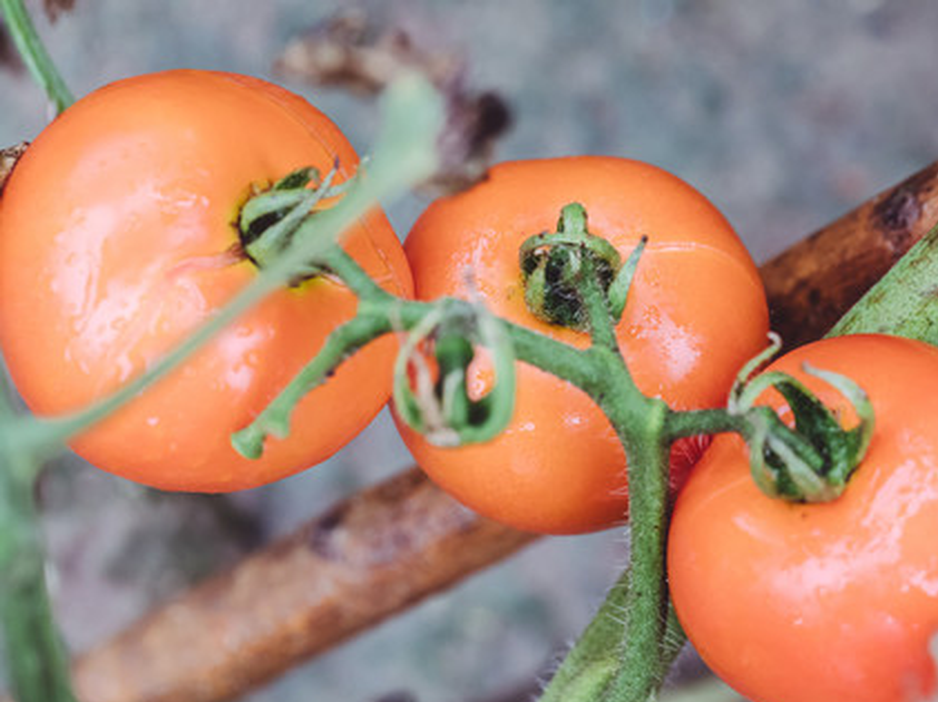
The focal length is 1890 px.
Q: What's the minimum gripper opening that fits around the green calyx at (803, 440)? Answer in millimetres. Tell me briefly.
A: Maybe 23 mm.
Q: What is the distance between the green calyx at (803, 440) and the tomato at (870, 544), measured point to point? Answer in millimetres. Tell me briefly.
A: 18 mm
Q: At what distance from the camera does the green calyx at (803, 440) appear? Answer in millimetres. Tell me briefly.
A: Looks like 274 mm.
